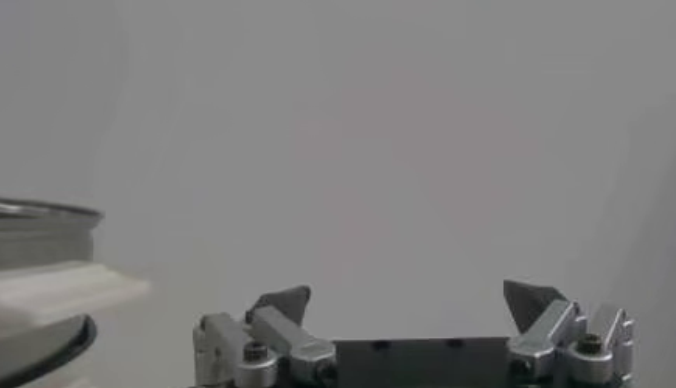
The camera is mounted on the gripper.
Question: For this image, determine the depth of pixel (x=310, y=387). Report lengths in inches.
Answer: It's 5.6 in away.

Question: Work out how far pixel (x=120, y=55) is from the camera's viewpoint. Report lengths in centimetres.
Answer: Maybe 59.3 cm.

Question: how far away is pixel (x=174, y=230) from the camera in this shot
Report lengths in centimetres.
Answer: 58.3 cm from the camera.

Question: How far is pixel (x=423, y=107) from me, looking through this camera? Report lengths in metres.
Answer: About 0.568 m.

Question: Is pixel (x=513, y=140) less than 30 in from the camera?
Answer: Yes

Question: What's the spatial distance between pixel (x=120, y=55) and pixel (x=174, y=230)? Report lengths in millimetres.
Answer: I get 204 mm.

